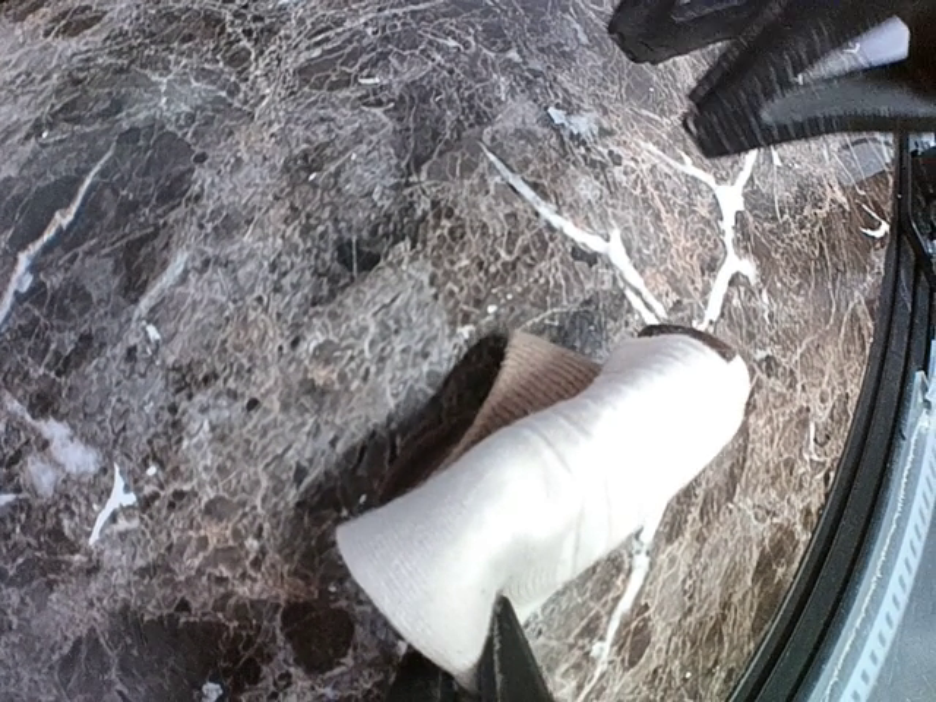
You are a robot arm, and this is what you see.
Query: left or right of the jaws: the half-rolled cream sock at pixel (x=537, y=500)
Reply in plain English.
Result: Measured against the claw, the half-rolled cream sock at pixel (x=537, y=500) lies right.
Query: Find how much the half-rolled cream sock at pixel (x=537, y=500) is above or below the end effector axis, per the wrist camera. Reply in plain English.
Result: In the tool frame, the half-rolled cream sock at pixel (x=537, y=500)'s up/down displacement from the approach line is 29 mm up.
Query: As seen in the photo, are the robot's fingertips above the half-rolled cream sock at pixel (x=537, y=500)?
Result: No.
